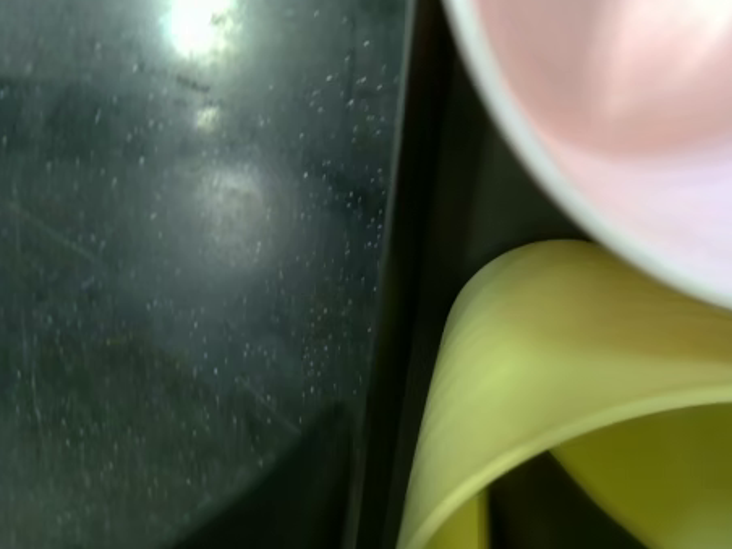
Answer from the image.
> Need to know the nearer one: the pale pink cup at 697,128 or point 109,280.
The pale pink cup at 697,128 is closer.
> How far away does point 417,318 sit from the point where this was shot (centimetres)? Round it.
The camera is 14 cm from point 417,318.
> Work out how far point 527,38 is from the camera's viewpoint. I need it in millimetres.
Its depth is about 112 mm.
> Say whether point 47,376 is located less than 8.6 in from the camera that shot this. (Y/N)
Y.
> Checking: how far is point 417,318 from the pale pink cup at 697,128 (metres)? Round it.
Estimated: 0.08 m.
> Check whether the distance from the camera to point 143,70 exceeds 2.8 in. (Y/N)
Y.
